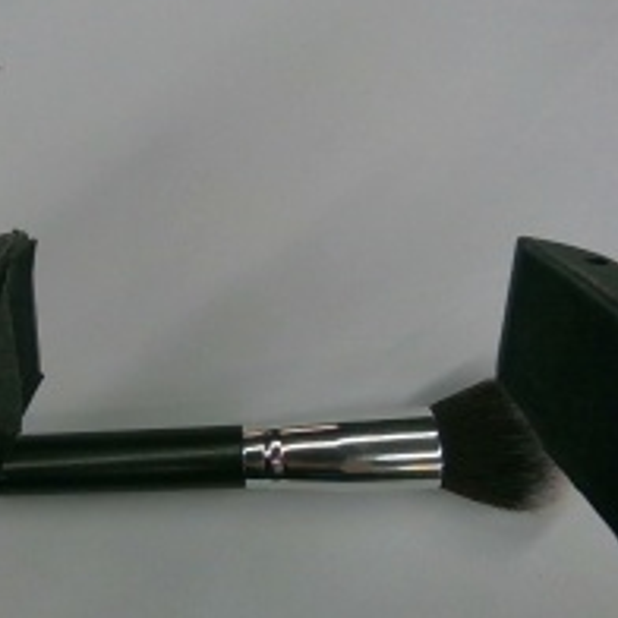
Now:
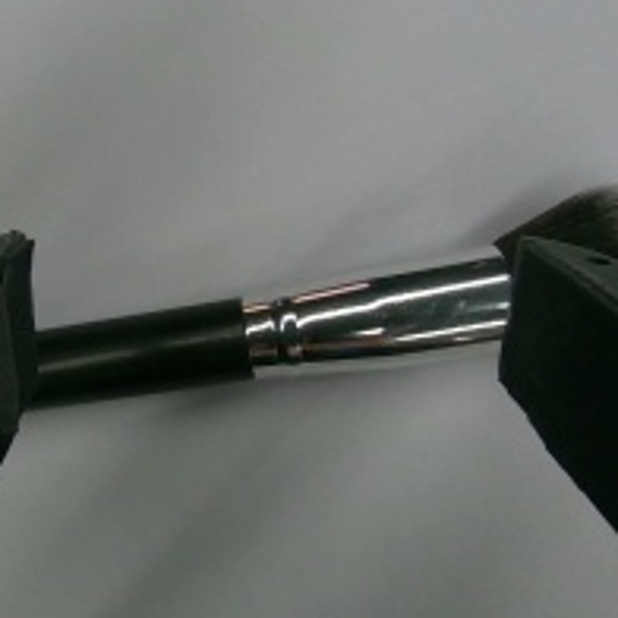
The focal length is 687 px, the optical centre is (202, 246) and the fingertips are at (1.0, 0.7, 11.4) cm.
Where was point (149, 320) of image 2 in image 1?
[165, 433]
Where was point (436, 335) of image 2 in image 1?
[384, 468]
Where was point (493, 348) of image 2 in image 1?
[426, 485]
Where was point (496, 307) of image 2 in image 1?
[425, 455]
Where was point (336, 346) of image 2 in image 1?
[309, 469]
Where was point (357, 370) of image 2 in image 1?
[324, 490]
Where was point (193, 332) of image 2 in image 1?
[201, 446]
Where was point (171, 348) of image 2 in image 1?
[181, 457]
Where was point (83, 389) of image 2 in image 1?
[105, 481]
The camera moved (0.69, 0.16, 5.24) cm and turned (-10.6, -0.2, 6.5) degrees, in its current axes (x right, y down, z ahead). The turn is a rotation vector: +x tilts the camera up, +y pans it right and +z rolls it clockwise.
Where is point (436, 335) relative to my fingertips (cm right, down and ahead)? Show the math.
Match in image 1: (384, 468)
Lens distortion: small
Corrected for the turn = (384, 468) rotated by (10.6, 0.2, -6.5) degrees = (396, 314)
Shift in x = 396 - 436 = -40 px
Pixels from centre = 396 - 202 = 194 px
Depth = (focal length × move right - pixels from centre × move ahead) / shift = (687 × 0.69 - 194 × 5.24) / (-40) = (474.03 - 1016.56) / (-40) = -542.53 / (-40) = 13.6 cm
Right of the camera = (x - centre x) × depth / focal length = (436 - 202) × 13.6 / 687 = 4.6 cm
Down from the camera = (y - centre y) × depth / focal length = (335 - 246) × 13.6 / 687 = 1.8 cm
Offset = (right, down, depth) - fingertips = (4.6, 1.8, 13.6) - (1.0, 0.7, 11.4) = (3.6, 1.1, 2.2) cm
Between the fingers? no
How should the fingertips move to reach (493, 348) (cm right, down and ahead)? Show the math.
Match in image 1: (426, 485)
Lens distortion: small
Corrected for the turn = (426, 485) rotated by (10.6, 0.2, -6.5) degrees = (437, 325)
Shift in x = 437 - 493 = -56 px
Pixels from centre = 437 - 202 = 235 px
Depth = (focal length × move right - pixels from centre × move ahead) / shift = (687 × 0.69 - 235 × 5.24) / (-56) = (474.03 - 1231.4) / (-56) = -757.37 / (-56) = 13.5 cm
Right of the camera = (x - centre x) × depth / focal length = (493 - 202) × 13.5 / 687 = 5.7 cm
Down from the camera = (y - centre y) × depth / focal length = (348 - 246) × 13.5 / 687 = 2.0 cm
Offset = (right, down, depth) - fingertips = (5.7, 2.0, 13.5) - (1.0, 0.7, 11.4) = (4.7, 1.3, 2.1) cm
Between the fingers? no
